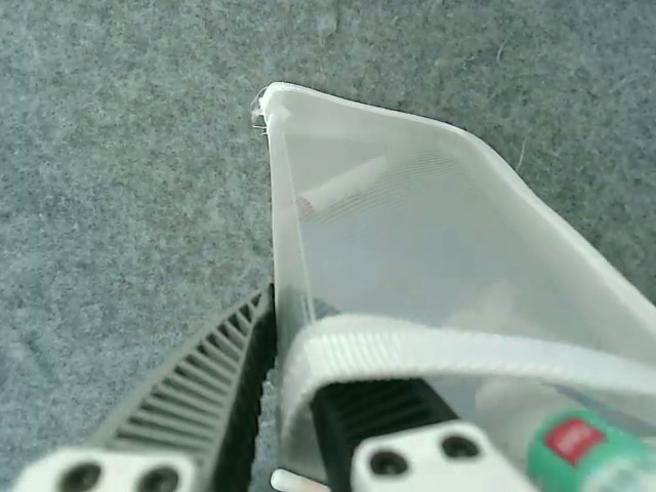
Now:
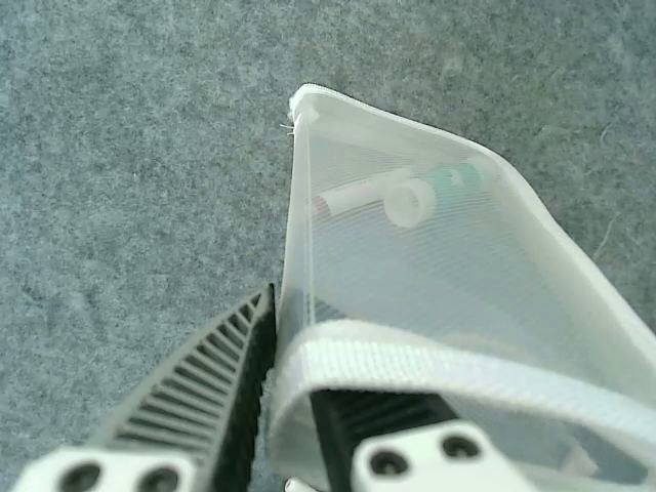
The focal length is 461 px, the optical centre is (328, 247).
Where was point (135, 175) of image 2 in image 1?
[41, 215]
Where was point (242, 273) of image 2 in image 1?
[173, 283]
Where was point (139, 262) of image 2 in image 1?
[70, 298]
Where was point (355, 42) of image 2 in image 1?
[226, 27]
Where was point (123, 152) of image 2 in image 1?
[24, 195]
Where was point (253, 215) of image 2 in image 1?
[170, 224]
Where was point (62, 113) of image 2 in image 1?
out of view
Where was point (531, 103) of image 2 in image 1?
[420, 40]
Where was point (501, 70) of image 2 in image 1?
[382, 15]
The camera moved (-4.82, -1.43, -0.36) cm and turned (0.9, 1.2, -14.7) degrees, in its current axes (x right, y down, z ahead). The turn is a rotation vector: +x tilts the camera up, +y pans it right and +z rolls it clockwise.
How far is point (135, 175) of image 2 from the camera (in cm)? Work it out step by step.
Same point in image 1: (41, 215)
Lens distortion: small
Corrected for the turn = (41, 215) rotated by (-0.9, -1.2, 14.7) degrees = (45, 148)
Parallax in x = 45 − 135 = -90 px
Pixels from centre = 45 − 328 = -283 px
Depth = (focal length × move right − pixels from centre × move ahead) ÷ parallax = (461 × (-4.82) − (-283) × (-0.36)) ÷ (-90) = (-2222.02 − 101.88) ÷ (-90) = -2323.9 ÷ (-90) = 25.8 cm
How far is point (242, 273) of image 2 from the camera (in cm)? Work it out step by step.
Same point in image 1: (173, 283)
Lens distortion: small
Corrected for the turn = (173, 283) rotated by (-0.9, -1.2, 14.7) degrees = (157, 248)
Parallax in x = 157 − 242 = -85 px
Pixels from centre = 157 − 328 = -171 px
Depth = (focal length × move right − pixels from centre × move ahead) ÷ parallax = (461 × (-4.82) − (-171) × (-0.36)) ÷ (-85) = (-2222.02 − 61.56) ÷ (-85) = -2283.58 ÷ (-85) = 26.9 cm
